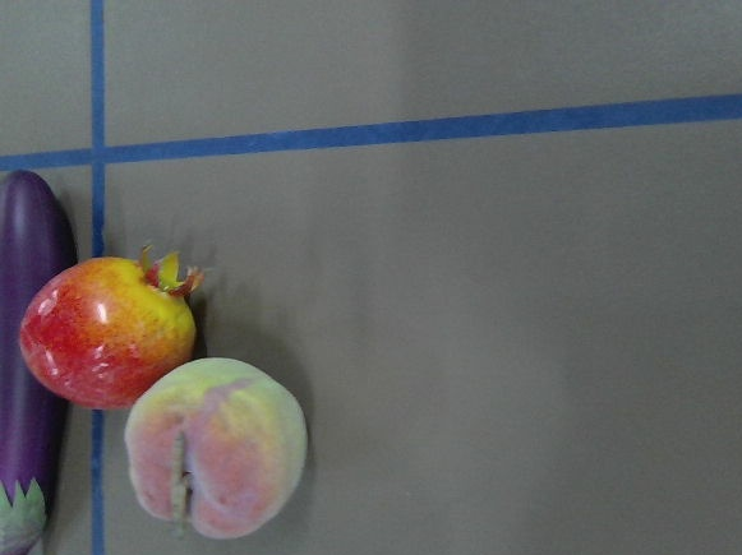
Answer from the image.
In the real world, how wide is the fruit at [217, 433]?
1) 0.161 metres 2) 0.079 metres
2
